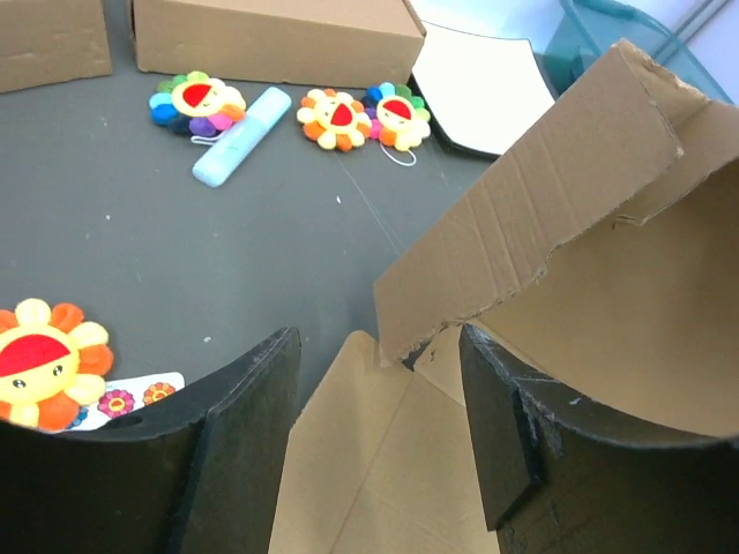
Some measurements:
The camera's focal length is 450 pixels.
Sharing only one half of the picture, right or left, which half would mostly show the teal bin at (579, 46)?
Answer:
right
If the robot was trying to centre the teal bin at (579, 46), did its aim overshoot to the left?
Answer:
yes
